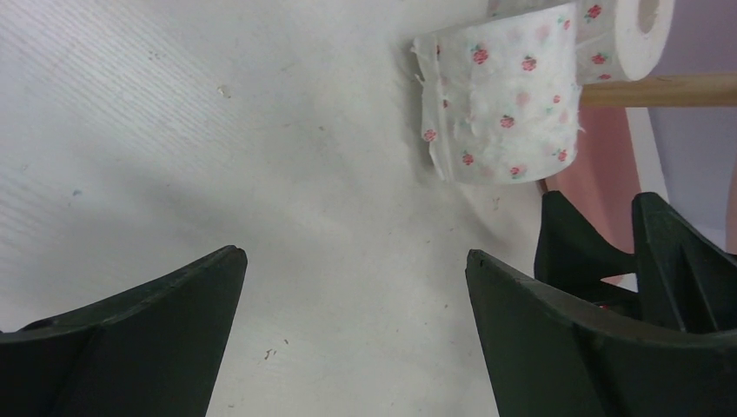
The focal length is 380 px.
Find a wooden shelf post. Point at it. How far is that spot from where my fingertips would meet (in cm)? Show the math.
Where the fingertips would meet: pixel (353, 256), depth: about 14.9 cm
Wooden shelf post: pixel (669, 89), depth: about 35.0 cm
Ahead = object depth - fingertip depth = 35.0 - 14.9 = 20.1 cm
Right of the fingertips: about 29.1 cm
Down from the fingertips: about -13.4 cm
Straight-line distance = sqrt(ahead^2 + right^2 + down^2) = sqrt(20.1^2 + 29.1^2 + (-13.4)^2) = 37.8 cm
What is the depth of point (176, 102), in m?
0.22
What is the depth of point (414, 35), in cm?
30.7
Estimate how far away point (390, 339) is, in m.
0.36
